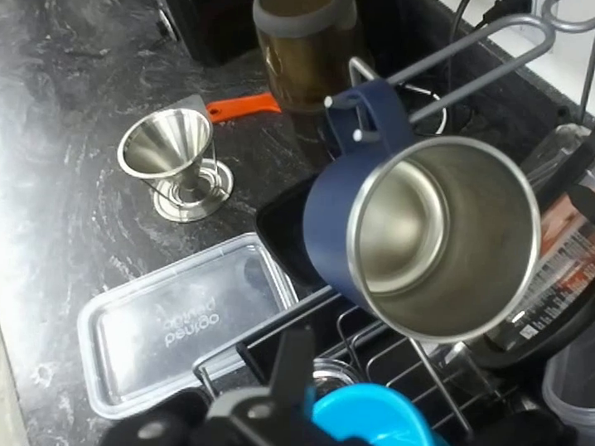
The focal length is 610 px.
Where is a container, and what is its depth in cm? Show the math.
Location: (176, 313)
Endpoints: (84, 369), (287, 278)
Span in pixels = sqrt((287 - 84)^2 + (369 - 278)^2) = 222 px
Physical span: about 22.2 cm
Depth = focal length * physical span / span in pixels = 610 * 22.2 / 222 = 61.0 cm
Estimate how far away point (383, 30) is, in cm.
73.9
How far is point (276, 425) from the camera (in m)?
0.110
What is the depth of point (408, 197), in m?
0.305
